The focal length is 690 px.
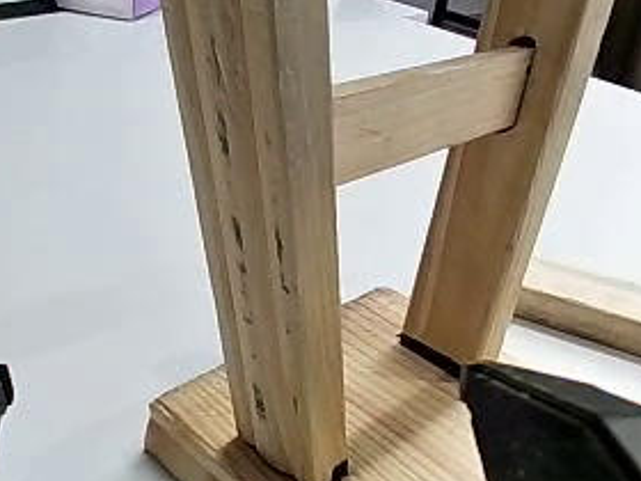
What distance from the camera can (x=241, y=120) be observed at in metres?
0.164

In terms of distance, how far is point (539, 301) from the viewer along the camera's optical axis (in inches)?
14.64

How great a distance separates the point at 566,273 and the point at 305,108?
26.0cm

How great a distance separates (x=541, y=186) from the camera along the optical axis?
247 millimetres

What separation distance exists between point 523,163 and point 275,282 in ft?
0.339

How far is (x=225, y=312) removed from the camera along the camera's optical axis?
0.200m

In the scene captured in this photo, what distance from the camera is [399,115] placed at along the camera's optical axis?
0.641 ft

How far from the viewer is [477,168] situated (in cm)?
25.2

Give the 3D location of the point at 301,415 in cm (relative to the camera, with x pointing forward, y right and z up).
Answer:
(19.7, -0.5, -5.0)

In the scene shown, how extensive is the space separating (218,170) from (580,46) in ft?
0.385

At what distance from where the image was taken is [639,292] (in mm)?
381

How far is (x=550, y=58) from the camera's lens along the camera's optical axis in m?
0.229

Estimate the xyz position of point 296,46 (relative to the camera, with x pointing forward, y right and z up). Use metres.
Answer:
(0.154, -0.006, 0.040)

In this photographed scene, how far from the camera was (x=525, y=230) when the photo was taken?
251 mm

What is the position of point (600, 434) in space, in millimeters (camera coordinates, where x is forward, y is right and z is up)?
(69, 26, -19)

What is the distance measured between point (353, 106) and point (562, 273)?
9.36 inches
